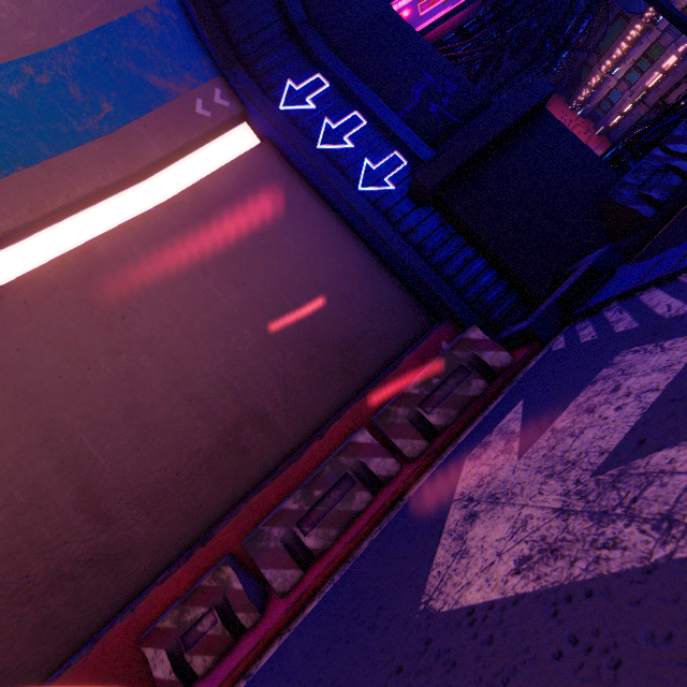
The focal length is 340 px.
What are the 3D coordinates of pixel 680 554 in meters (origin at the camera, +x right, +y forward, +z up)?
(1.62, 1.65, -1.02)

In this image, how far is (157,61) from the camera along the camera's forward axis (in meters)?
7.70

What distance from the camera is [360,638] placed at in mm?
2947

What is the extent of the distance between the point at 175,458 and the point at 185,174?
22.2 ft

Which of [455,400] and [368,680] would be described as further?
[455,400]

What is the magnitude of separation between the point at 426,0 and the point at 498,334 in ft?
37.7

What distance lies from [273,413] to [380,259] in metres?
4.35

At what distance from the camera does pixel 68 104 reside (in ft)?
23.5

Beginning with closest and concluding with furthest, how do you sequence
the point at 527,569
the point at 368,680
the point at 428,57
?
the point at 527,569, the point at 368,680, the point at 428,57

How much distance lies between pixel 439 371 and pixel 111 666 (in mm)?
6519

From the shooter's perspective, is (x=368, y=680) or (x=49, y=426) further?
(x=49, y=426)

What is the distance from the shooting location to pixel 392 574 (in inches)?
134

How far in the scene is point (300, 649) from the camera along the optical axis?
352 cm

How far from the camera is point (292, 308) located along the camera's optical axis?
777 centimetres

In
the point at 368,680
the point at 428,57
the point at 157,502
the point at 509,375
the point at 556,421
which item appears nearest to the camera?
the point at 368,680

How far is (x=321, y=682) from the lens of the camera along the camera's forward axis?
112 inches

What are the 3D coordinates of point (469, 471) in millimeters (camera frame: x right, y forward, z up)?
(1469, 4000, -1494)

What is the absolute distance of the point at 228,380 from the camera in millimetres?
7094

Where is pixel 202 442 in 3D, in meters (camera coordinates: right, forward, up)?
(-2.73, 6.65, -1.92)

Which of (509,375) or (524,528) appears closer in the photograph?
(524,528)

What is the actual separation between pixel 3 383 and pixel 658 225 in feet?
41.1

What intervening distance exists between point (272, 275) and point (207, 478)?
445 cm

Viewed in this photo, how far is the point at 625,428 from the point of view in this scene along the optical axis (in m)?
2.66
